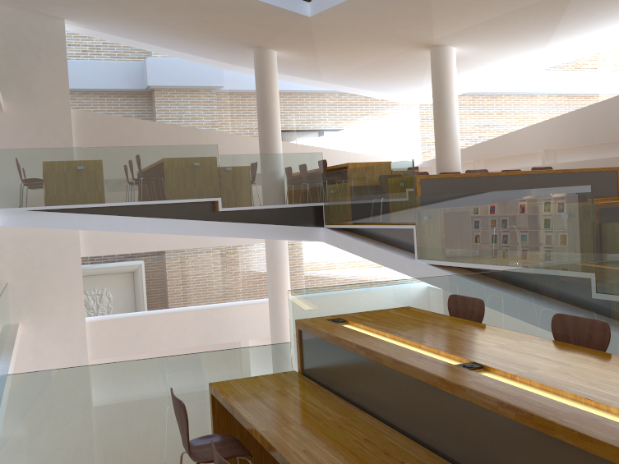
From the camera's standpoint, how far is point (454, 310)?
4312 mm

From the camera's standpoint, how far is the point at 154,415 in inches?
166

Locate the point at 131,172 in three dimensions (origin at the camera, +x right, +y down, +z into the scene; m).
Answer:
(-2.44, -0.82, 10.17)

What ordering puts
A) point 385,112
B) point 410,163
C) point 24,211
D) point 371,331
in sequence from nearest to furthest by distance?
1. point 371,331
2. point 410,163
3. point 24,211
4. point 385,112

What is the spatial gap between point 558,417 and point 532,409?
0.11 metres

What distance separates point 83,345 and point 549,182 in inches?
365

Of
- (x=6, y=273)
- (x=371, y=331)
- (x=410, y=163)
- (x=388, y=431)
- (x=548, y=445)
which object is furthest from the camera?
(x=6, y=273)

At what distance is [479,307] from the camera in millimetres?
4055

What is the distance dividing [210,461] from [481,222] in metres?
4.87

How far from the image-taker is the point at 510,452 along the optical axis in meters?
2.34

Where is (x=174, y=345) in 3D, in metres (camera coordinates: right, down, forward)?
(-2.71, 2.29, 14.87)

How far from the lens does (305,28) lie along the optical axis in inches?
462

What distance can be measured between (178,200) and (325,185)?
2194 millimetres

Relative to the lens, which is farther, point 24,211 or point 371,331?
point 24,211

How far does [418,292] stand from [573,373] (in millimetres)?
2021

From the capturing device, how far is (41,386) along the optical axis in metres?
4.06

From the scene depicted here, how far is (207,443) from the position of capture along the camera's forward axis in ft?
12.6

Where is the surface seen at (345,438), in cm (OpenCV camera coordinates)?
(15, 87, 304)

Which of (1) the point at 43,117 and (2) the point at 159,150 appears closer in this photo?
(2) the point at 159,150

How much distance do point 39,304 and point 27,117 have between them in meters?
3.49

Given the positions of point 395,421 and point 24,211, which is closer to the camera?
point 395,421

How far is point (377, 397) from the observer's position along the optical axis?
330 cm

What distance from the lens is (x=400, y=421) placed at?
3.09m
